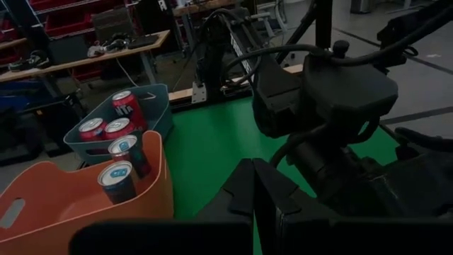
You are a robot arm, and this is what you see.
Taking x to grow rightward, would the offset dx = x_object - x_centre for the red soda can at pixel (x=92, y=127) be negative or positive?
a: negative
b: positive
a

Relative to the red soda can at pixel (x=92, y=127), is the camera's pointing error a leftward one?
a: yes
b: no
b

